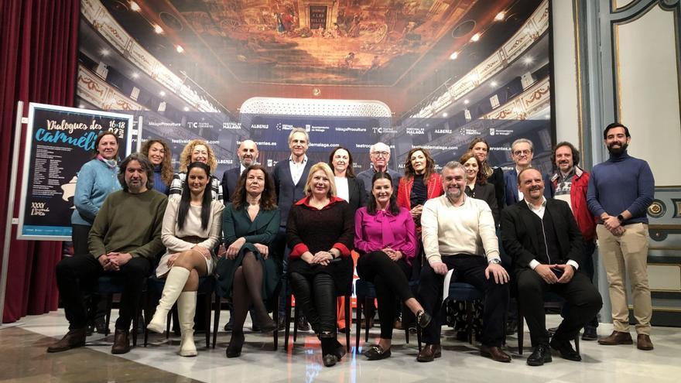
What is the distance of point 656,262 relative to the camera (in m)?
4.20

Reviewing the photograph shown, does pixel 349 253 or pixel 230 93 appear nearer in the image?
pixel 349 253

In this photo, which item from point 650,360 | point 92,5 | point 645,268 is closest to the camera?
point 650,360

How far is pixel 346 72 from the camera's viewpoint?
574cm

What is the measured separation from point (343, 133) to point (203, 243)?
9.65 ft

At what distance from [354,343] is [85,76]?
436 cm

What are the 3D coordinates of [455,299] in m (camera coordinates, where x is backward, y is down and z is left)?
(-2.91, 0.68, -0.73)

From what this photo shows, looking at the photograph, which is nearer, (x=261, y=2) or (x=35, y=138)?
(x=35, y=138)

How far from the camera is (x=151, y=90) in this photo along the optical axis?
5.48 metres

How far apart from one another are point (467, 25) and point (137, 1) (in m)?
3.99

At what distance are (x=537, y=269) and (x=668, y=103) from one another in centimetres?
269

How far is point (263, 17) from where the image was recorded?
5637 mm

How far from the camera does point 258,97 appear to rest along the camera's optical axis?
222 inches

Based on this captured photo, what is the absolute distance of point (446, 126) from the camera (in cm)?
568

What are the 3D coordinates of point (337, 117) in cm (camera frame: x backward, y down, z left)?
(-565, -90, 3)

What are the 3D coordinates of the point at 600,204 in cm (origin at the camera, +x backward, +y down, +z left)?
(-347, 10, -196)

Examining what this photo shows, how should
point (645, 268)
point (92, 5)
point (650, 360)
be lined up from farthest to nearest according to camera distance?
point (92, 5)
point (645, 268)
point (650, 360)

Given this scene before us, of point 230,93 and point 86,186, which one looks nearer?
point 86,186

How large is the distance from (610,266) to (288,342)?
2448 mm

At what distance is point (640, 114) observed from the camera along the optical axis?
442 cm

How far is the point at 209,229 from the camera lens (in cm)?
312

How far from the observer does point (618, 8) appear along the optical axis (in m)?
4.60

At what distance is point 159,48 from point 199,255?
11.8ft
